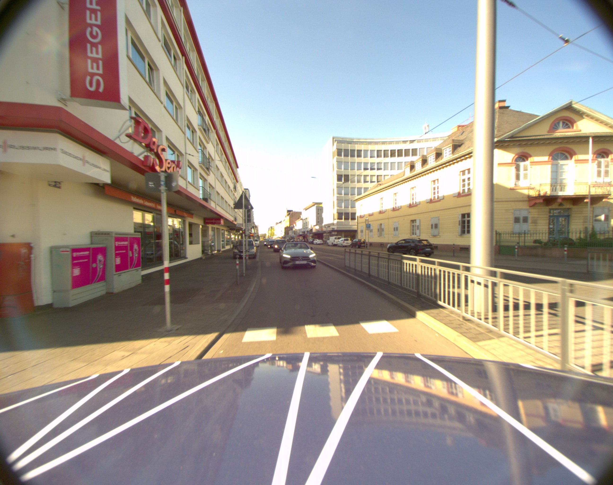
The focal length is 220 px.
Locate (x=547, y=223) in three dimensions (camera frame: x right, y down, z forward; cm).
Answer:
(1895, -171, 1699)

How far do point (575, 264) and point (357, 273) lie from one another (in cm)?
1348

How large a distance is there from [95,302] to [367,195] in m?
36.4

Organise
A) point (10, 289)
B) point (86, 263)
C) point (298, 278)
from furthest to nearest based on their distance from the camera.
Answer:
point (298, 278) > point (86, 263) > point (10, 289)

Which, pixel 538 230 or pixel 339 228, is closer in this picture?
pixel 538 230

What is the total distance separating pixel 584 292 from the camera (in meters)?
6.07

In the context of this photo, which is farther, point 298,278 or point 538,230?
point 538,230

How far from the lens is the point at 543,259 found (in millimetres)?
14458

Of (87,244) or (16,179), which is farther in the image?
(87,244)

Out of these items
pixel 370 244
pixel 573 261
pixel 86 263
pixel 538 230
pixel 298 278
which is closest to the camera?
pixel 86 263

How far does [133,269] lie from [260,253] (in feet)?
59.2

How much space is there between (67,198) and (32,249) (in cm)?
144

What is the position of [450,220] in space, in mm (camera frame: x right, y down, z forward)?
(14310, -2461, 21526)

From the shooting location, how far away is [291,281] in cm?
864

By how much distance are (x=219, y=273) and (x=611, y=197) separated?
28.7m

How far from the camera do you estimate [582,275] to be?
9243 mm

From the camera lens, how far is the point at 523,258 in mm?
15492

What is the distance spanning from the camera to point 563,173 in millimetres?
16996

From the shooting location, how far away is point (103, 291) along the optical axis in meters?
5.87

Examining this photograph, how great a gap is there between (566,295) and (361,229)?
35264 millimetres

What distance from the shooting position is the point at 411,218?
2716 cm

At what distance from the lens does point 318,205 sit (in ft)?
244

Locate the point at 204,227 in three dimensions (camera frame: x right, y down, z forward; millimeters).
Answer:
(-9119, -1519, 19005)
